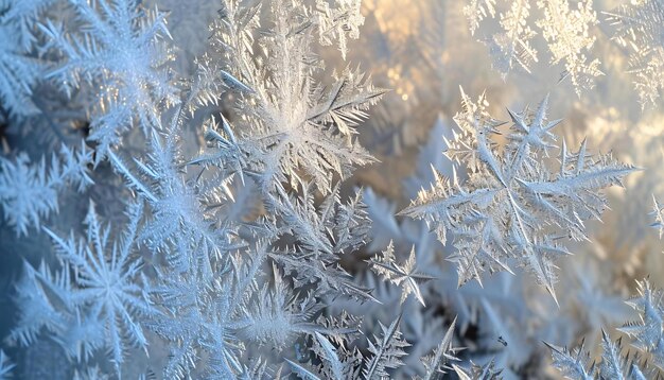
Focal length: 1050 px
[request] Can I get the width of the ice crystal at <514, 193>?
[reply] about 1.4 centimetres
